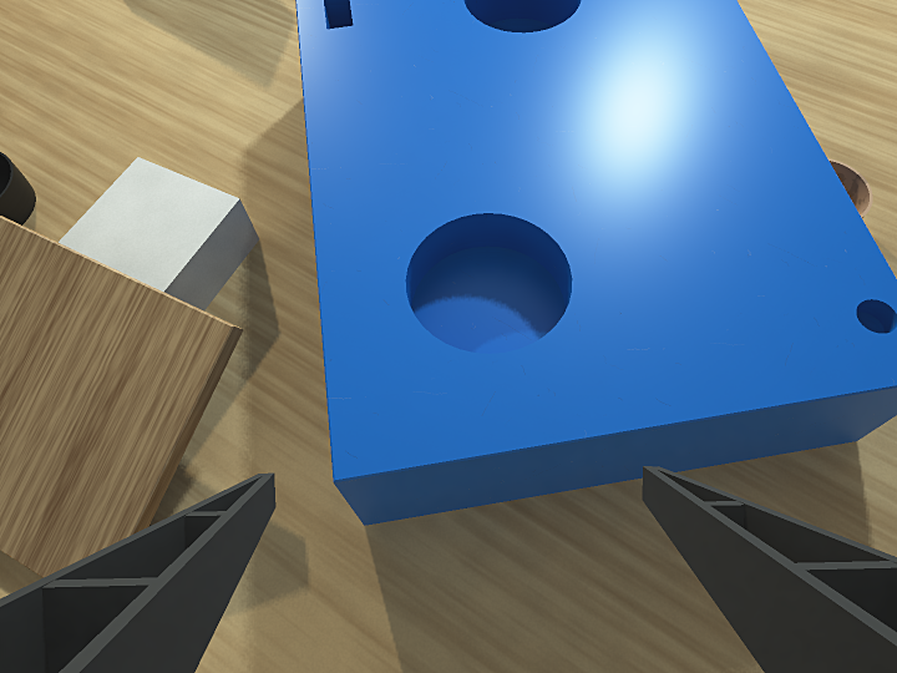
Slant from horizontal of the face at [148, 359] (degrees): 20 degrees
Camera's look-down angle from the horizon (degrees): 62 degrees
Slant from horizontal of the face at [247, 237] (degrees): 90 degrees
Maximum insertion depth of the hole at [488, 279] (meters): 0.018 m
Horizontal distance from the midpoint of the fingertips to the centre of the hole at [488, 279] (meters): 0.072 m
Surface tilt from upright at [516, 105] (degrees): 90 degrees
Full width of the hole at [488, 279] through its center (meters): 0.051 m
